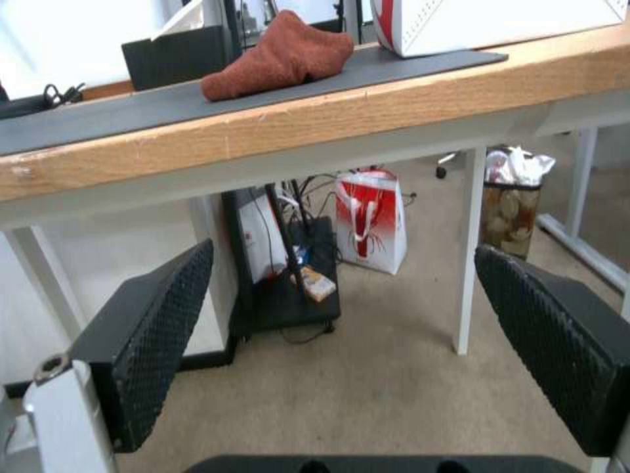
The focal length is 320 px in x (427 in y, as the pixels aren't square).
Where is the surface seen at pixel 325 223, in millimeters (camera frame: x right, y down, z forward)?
(57, -67, 1719)

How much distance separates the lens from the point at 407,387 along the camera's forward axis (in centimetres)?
100.2

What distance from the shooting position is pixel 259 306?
127.4cm

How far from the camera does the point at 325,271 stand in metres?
1.39

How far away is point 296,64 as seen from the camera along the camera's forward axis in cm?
28.3

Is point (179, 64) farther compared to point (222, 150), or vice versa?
point (179, 64)

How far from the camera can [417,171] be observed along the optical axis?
2183 mm

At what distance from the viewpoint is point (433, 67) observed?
25.6 centimetres

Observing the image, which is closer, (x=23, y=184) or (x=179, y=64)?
(x=23, y=184)

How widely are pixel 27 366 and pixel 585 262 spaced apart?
2.21m

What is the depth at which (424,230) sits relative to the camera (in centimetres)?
163.0

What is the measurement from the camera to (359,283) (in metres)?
1.41

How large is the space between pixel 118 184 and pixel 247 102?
0.386 feet

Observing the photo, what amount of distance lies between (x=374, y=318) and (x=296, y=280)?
1.054 feet

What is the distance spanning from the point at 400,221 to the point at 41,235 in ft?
4.26

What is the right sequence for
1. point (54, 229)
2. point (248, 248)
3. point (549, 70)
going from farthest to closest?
1. point (248, 248)
2. point (54, 229)
3. point (549, 70)

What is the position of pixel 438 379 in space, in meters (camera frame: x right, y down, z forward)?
(0.385, 0.326, 1.004)

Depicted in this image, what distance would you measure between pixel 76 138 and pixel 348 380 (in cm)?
94.6

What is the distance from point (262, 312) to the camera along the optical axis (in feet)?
4.08

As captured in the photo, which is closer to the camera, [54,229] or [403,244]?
[54,229]

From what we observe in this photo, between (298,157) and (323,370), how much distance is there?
930 millimetres

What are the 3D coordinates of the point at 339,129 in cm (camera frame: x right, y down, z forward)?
(1.7, -6.0, 23.0)

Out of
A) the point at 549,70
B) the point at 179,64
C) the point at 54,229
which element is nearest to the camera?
the point at 549,70
